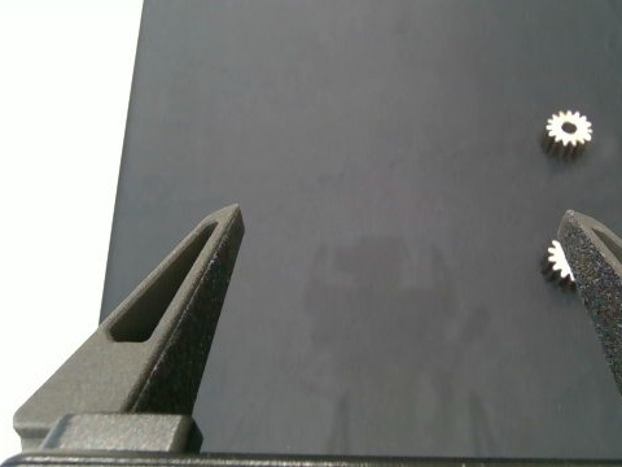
Operator: What's the minimum gripper opening that fits around the gear seen at (x=566, y=138)? Answer in centimetres. No need to be exact. Spell it out.
Robot: four centimetres
